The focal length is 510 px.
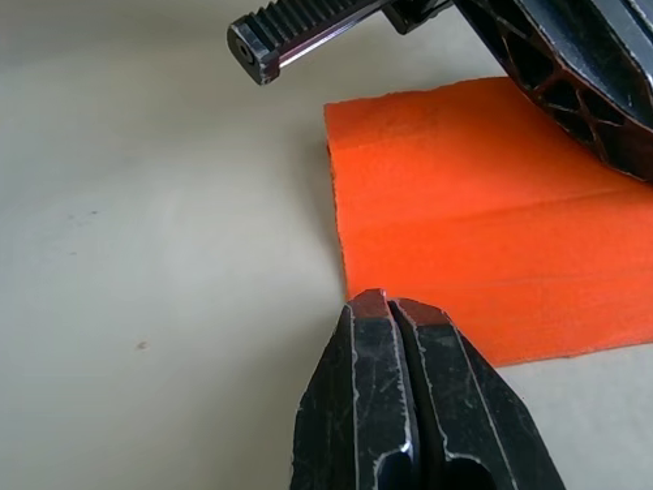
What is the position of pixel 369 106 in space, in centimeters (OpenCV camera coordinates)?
(1.1, -3.6, 13.1)

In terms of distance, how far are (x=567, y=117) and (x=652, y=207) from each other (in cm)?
2.7

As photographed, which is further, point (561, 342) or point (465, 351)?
point (561, 342)

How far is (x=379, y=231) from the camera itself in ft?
0.376

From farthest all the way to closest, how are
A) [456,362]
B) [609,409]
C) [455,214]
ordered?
[455,214]
[609,409]
[456,362]

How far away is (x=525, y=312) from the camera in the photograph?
0.327ft

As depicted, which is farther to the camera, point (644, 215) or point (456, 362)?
point (644, 215)

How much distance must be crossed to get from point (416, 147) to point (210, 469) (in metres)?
0.083

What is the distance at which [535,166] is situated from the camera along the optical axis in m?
0.116

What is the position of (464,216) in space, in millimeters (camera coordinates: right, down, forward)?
(31, -6, 113)

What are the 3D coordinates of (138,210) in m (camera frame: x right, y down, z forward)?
(-0.048, -0.009, 0.133)

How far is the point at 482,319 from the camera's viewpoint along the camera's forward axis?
9.9 centimetres

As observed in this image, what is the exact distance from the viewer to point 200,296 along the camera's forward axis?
0.117 metres

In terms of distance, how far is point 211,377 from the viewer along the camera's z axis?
4.14 inches

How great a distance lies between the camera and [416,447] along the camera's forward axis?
59 mm

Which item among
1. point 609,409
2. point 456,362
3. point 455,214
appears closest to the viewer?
point 456,362

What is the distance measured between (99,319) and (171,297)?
0.055 feet

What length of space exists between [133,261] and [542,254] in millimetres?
94

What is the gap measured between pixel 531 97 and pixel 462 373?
74 mm

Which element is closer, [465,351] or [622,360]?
[465,351]

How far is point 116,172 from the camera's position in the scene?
5.53 inches

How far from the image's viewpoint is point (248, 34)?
111 millimetres

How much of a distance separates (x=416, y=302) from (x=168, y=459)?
55mm
